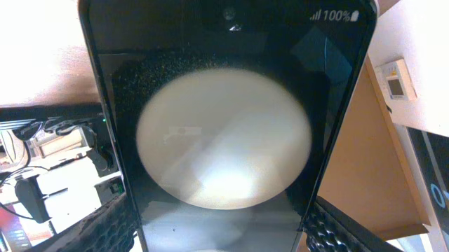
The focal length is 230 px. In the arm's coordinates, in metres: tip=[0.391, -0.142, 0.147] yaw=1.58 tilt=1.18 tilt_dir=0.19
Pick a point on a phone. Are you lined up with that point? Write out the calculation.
Phone: pixel (224, 126)
Going straight down, the gripper lands at: (222, 206)
Offset right in the picture ≈ 0.013 m
Offset up in the picture ≈ 0.025 m
Picture right, in the arm's axes = (cos(yaw), sin(yaw)) = (cos(1.58), sin(1.58)) = (-0.009, 1.000)
Picture up, in the arm's axes = (-sin(yaw), cos(yaw)) = (-1.000, -0.009)
Move = offset right * picture right + offset up * picture up = 0.013 * (-0.009, 1.000) + 0.025 * (-1.000, -0.009) = (-0.025, 0.013) m
Target = tip + move = (0.391, -0.142) + (-0.025, 0.013) = (0.366, -0.129) m
Distance to move = sqrt((-0.025)^2 + 0.013^2) = 0.028 m
Lined up (within 0.02 m)? 0.028 >= 0.02, so no
